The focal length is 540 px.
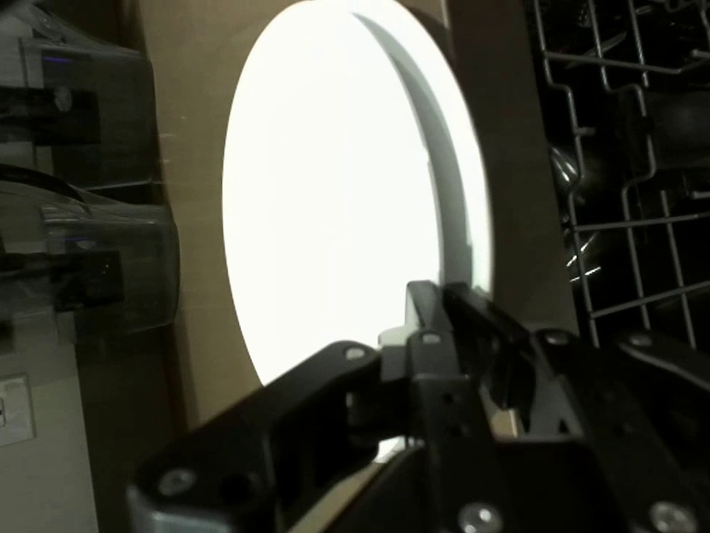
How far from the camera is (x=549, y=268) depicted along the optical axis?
200 mm

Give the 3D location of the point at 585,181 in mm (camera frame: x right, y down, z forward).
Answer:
(148, -54, 350)

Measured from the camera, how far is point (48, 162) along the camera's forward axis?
1.970ft

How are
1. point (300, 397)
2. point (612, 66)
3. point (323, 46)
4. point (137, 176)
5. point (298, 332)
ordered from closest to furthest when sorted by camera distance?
point (300, 397)
point (323, 46)
point (298, 332)
point (612, 66)
point (137, 176)

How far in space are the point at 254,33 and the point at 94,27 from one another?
0.519 meters

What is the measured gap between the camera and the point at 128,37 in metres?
0.686

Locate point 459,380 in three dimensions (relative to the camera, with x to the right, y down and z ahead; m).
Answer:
(0.020, 0.022, 0.105)

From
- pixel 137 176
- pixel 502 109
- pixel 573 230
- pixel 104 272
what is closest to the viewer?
pixel 502 109

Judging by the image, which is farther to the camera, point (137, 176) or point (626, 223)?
point (137, 176)

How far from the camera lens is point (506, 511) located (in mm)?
70

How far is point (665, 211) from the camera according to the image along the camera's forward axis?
0.400 metres

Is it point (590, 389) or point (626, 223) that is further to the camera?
point (626, 223)

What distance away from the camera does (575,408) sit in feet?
0.312

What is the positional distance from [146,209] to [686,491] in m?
0.587

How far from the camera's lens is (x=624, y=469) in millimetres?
78

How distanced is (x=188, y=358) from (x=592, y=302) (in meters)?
0.436

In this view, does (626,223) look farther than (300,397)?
Yes

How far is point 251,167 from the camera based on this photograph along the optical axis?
29.1cm

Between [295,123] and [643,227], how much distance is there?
0.880 ft

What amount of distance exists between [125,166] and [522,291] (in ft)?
1.875

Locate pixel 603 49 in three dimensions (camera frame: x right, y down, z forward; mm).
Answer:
(177, -155, 389)

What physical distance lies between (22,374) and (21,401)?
0.032m

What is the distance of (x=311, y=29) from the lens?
0.729 feet
